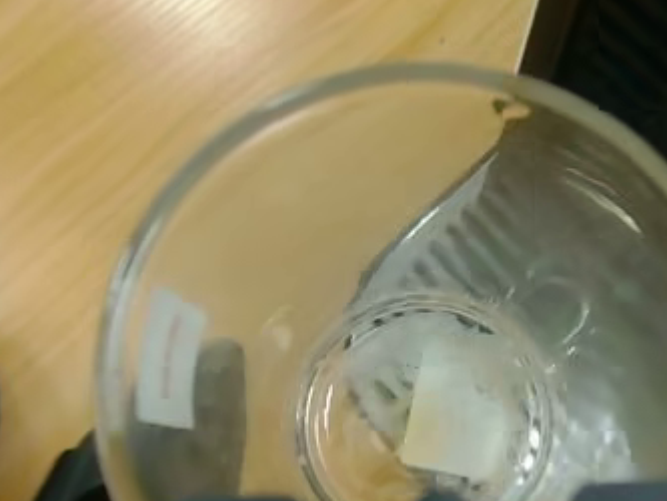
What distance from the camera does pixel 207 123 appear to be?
0.663 feet

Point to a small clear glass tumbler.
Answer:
(567, 255)

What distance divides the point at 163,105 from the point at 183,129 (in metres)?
0.010

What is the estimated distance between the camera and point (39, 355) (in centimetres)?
17.8

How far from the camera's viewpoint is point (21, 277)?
0.614 feet

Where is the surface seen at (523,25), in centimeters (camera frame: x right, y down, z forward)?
(6.3, -7.3, 20.8)

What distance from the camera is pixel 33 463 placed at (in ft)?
0.546

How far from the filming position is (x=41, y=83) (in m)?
0.211

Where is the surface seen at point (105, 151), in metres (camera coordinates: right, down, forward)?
(-0.068, -0.028, 0.201)

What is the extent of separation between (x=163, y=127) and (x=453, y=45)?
9.5 cm

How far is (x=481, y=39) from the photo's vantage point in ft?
0.679

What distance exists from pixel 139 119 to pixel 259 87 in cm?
3.8

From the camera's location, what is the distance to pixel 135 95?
8.16 inches

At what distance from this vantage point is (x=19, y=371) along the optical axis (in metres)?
0.177
